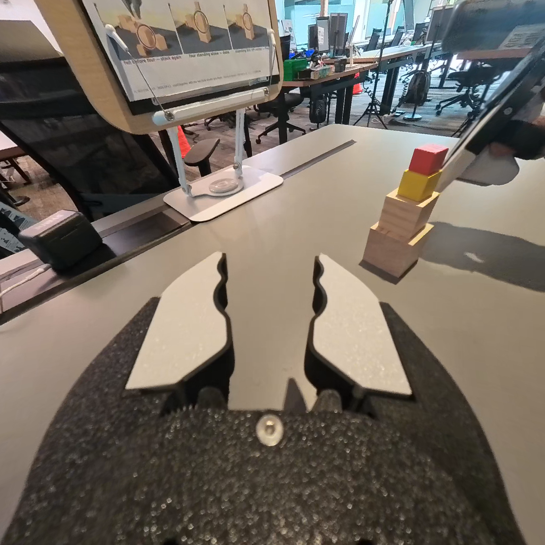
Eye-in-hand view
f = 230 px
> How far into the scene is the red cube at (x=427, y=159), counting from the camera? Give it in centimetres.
I'd estimate 20.8 cm.
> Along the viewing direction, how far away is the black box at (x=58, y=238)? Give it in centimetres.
Looks like 32.1 cm.
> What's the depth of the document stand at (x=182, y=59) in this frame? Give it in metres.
About 0.312 m.
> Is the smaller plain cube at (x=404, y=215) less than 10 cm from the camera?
No
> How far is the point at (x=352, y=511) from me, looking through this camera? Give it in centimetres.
I'd say 3.9 cm.
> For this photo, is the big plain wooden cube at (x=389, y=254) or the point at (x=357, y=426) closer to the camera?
The point at (x=357, y=426).
